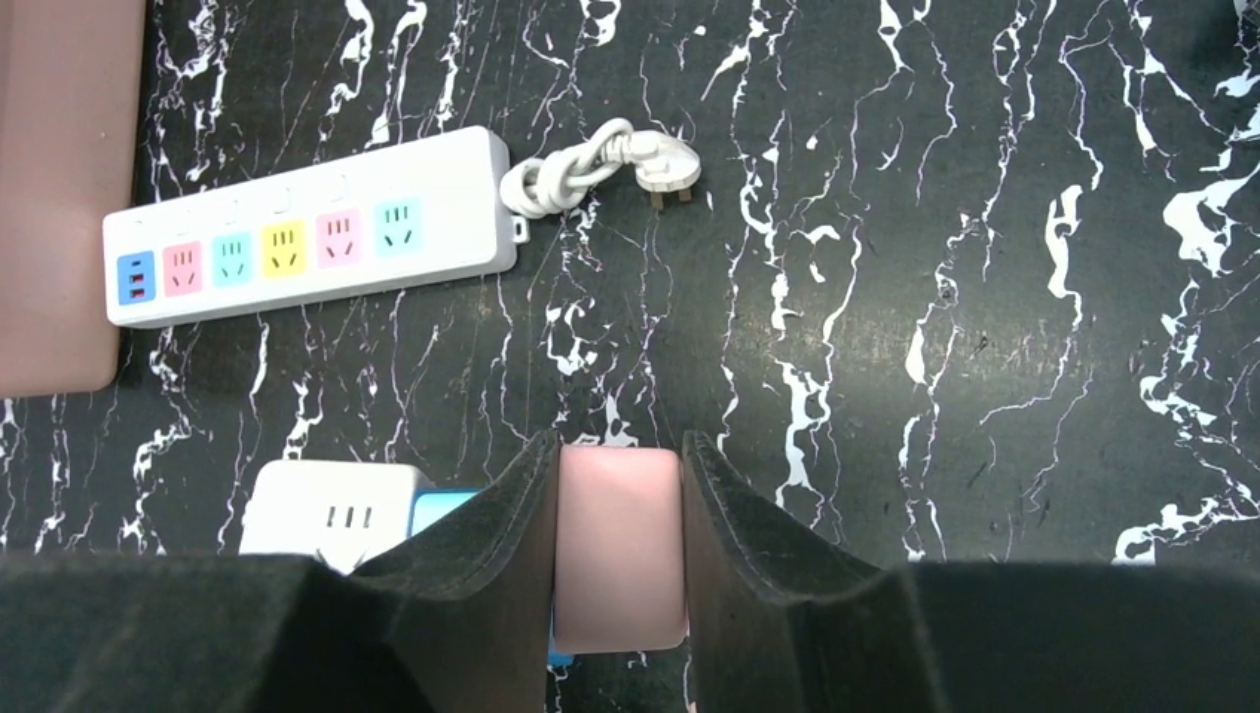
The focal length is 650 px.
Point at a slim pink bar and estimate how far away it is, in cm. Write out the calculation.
Pixel: (618, 520)
Opposite edges: (621, 449), (621, 649)
Span in the image = 649 - 449 = 200 px
True span ≈ 3.9 cm
Depth = focal length × true span / span in the image = 650 × 3.9 / 200 = 12.7 cm
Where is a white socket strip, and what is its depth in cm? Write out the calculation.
Pixel: (387, 219)
Opposite edges: (300, 169), (322, 299)
Span in the image = √((322 - 300)² + (299 - 169)²) = 132 px
True span ≈ 8.1 cm
Depth = focal length × true span / span in the image = 650 × 8.1 / 132 = 39.9 cm
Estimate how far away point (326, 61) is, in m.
0.43
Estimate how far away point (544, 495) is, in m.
0.11
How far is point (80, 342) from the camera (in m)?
0.44
